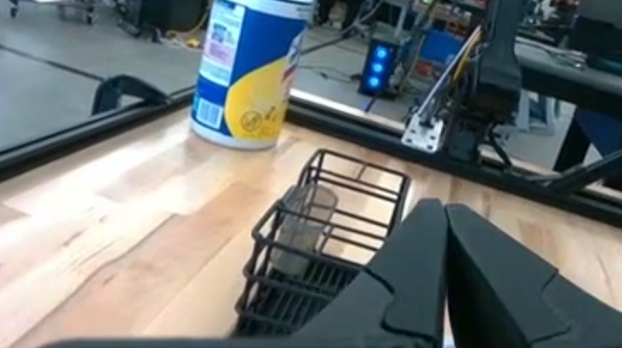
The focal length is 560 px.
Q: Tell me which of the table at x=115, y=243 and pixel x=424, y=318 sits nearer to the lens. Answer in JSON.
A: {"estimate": "pixel x=424, y=318"}
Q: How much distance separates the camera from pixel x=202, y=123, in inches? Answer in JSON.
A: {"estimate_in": 18}
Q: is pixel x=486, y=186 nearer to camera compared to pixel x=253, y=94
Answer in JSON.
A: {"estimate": false}
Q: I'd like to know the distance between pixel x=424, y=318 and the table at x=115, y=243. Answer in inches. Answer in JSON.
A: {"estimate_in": 11}
